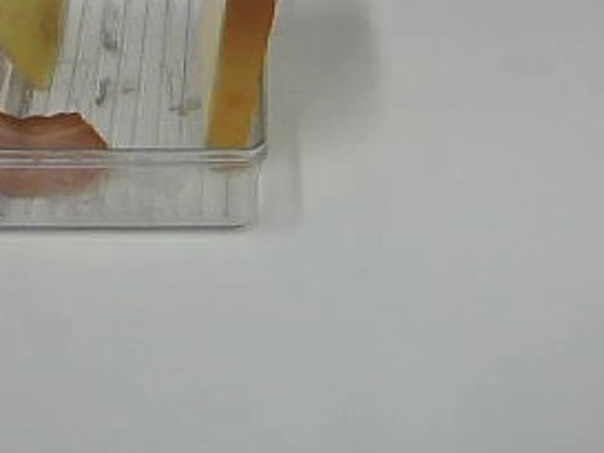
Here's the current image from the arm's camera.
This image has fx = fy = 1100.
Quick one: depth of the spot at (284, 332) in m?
0.435
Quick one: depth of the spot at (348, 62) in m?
0.549
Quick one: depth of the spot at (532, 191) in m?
0.492
